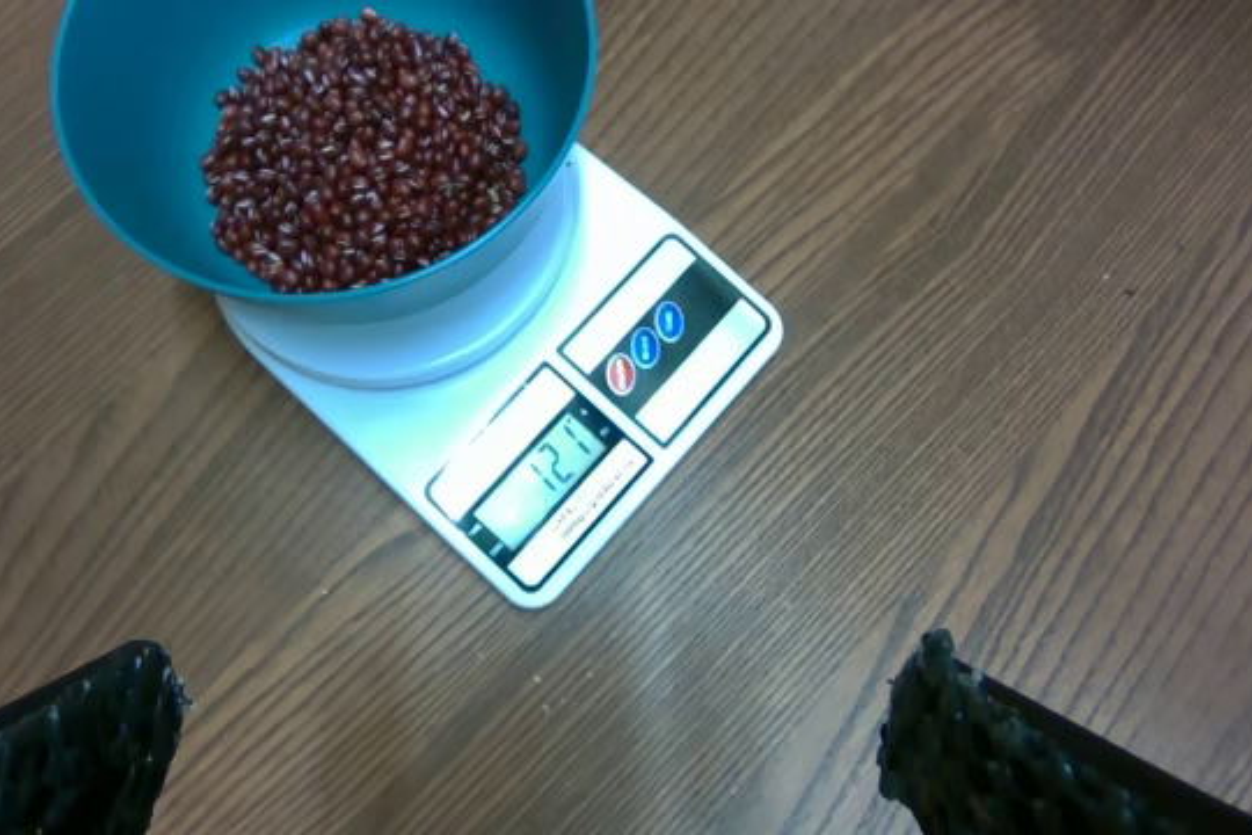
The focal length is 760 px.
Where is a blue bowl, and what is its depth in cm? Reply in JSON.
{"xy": [149, 56], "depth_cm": 26.0}
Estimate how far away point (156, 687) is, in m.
0.09
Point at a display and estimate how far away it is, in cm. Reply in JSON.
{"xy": [546, 476], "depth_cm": 27.8}
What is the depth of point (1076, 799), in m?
0.06
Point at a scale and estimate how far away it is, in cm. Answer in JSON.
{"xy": [525, 402], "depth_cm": 28.2}
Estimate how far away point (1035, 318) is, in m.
0.31
